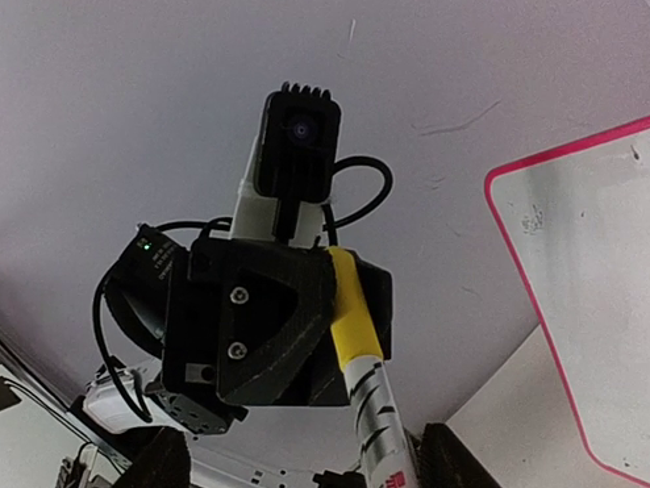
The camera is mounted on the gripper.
The camera is separated from the point at (x=180, y=459) by 10 cm.
The depth of the point at (x=511, y=26) is 52 cm.
Seen from the camera, of the point at (x=645, y=112) and the point at (x=308, y=286) the further one is the point at (x=645, y=112).
The actual distance between the point at (x=511, y=26) and the point at (x=212, y=133) is close to 42 cm.
Relative to the camera, the point at (x=492, y=137) sits at a depth of 55 cm.
Along the camera's viewing axis, the point at (x=503, y=112) is 55 cm out.
The real-world distance between the point at (x=180, y=459) and the point at (x=492, y=137) is approximately 56 cm.
In this image, the depth of the point at (x=212, y=133) is roughly 54 cm.
